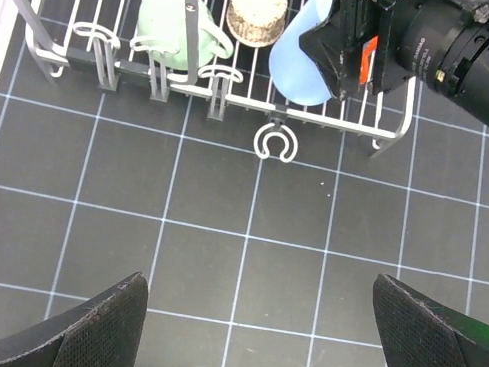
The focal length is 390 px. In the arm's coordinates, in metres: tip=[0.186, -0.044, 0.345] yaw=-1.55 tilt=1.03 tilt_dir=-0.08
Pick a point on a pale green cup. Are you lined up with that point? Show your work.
Pale green cup: pixel (162, 11)
Where the gripper would land if lowered vertically: (216, 291)
Gap right in the image ~ -0.066 m
Gap up in the image ~ 0.281 m
Image right, in the arm's axes = (cos(yaw), sin(yaw)) = (cos(-1.55), sin(-1.55)) = (0.021, -1.000)
Image up, in the arm's axes = (-sin(yaw), cos(yaw)) = (1.000, 0.021)
Move = gap right * image right + gap up * image up = -0.066 * (0.021, -1.000) + 0.281 * (1.000, 0.021) = (0.280, 0.072) m
New position = tip + move = (0.186, -0.044) + (0.280, 0.072) = (0.466, 0.028) m
Distance to move = sqrt(0.280**2 + 0.072**2) = 0.289 m
Lined up (within 0.02 m)? 0.289 >= 0.02, so no
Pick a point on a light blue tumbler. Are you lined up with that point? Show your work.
Light blue tumbler: pixel (298, 79)
Where the gripper would land if lowered vertically: (216, 291)
Gap right in the image ~ 0.072 m
Gap up in the image ~ 0.214 m
Image right, in the arm's axes = (cos(yaw), sin(yaw)) = (cos(-1.55), sin(-1.55)) = (0.021, -1.000)
Image up, in the arm's axes = (-sin(yaw), cos(yaw)) = (1.000, 0.021)
Move = gap right * image right + gap up * image up = 0.072 * (0.021, -1.000) + 0.214 * (1.000, 0.021) = (0.216, -0.068) m
New position = tip + move = (0.186, -0.044) + (0.216, -0.068) = (0.402, -0.112) m
Distance to move = sqrt(0.216**2 + (-0.068)**2) = 0.226 m
Lined up (within 0.02 m)? 0.226 >= 0.02, so no
